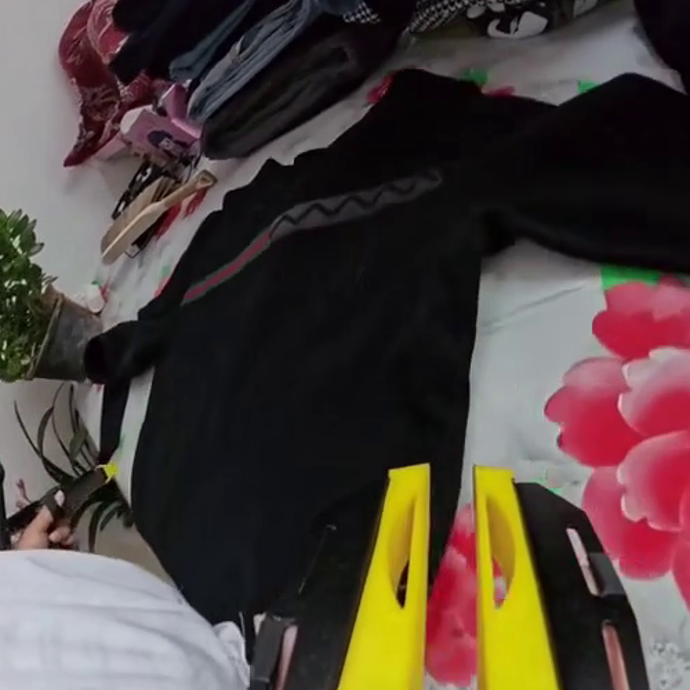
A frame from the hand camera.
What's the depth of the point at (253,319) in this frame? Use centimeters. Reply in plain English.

Roughly 40.7 centimetres.

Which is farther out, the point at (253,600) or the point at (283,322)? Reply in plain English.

Looks like the point at (283,322).

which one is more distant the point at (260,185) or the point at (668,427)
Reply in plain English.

The point at (260,185) is the more distant one.

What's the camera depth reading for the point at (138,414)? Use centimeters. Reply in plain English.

Its depth is about 57.9 centimetres.

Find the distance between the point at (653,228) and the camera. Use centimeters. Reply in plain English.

Somewhere near 18.4 centimetres.

